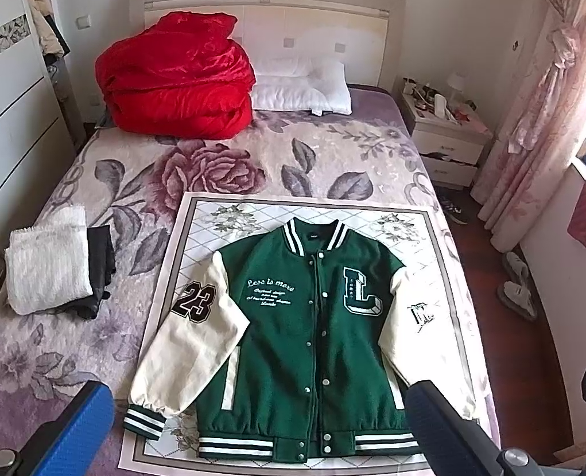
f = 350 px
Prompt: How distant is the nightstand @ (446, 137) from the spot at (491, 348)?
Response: As the crow flies, the spot at (491, 348) to the nightstand @ (446, 137) is 1.12 m.

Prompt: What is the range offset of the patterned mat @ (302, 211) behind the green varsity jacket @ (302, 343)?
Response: The depth of the patterned mat @ (302, 211) exceeds that of the green varsity jacket @ (302, 343) by 0.32 m.

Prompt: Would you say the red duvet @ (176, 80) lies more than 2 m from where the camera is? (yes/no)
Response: No.

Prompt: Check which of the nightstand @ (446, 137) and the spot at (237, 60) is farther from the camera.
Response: Seen from the camera, of the nightstand @ (446, 137) and the spot at (237, 60) the further one is the nightstand @ (446, 137).

